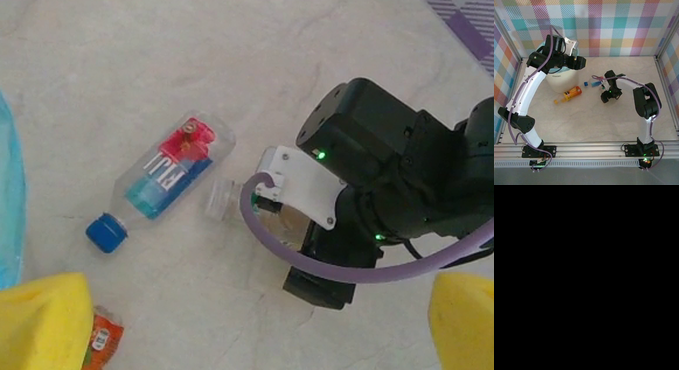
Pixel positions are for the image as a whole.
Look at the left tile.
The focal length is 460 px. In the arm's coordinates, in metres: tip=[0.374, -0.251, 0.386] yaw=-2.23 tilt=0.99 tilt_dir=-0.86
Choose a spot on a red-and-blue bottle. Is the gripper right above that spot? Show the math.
Red-and-blue bottle: pixel (172, 168)
Going straight down, the gripper lands at: (135, 357)
Error right in the image ≈ 0.010 m
Error up in the image ≈ 0.153 m
Image right, in the arm's axes = (cos(yaw), sin(yaw)) = (cos(-2.23), sin(-2.23)) = (-0.612, -0.790)
Image up, in the arm's axes = (-sin(yaw), cos(yaw)) = (0.790, -0.612)
Move = error right × image right + error up × image up = 0.010 × (-0.612, -0.790) + 0.153 × (0.790, -0.612) = (0.115, -0.102) m
Goal = tip + move = (0.374, -0.251) + (0.115, -0.102) = (0.489, -0.353) m
Length of the move = √(0.115² + (-0.102)²) = 0.154 m
Lined up (within 0.02 m)? 0.154 ≥ 0.02, so no
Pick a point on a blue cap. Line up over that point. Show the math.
Blue cap: pixel (106, 234)
Going straight down, the gripper lands at: (135, 357)
Error right in the image ≈ -0.039 m
Error up in the image ≈ 0.094 m
Image right, in the arm's axes = (cos(yaw), sin(yaw)) = (cos(-2.23), sin(-2.23)) = (-0.612, -0.790)
Image up, in the arm's axes = (-sin(yaw), cos(yaw)) = (0.790, -0.612)
Move = error right × image right + error up × image up = -0.039 × (-0.612, -0.790) + 0.094 × (0.790, -0.612) = (0.098, -0.027) m
Goal = tip + move = (0.374, -0.251) + (0.098, -0.027) = (0.472, -0.278) m
Length of the move = √(0.098² + (-0.027)²) = 0.102 m
Lined up before moving (within 0.02 m)? 0.102 ≥ 0.02, so no
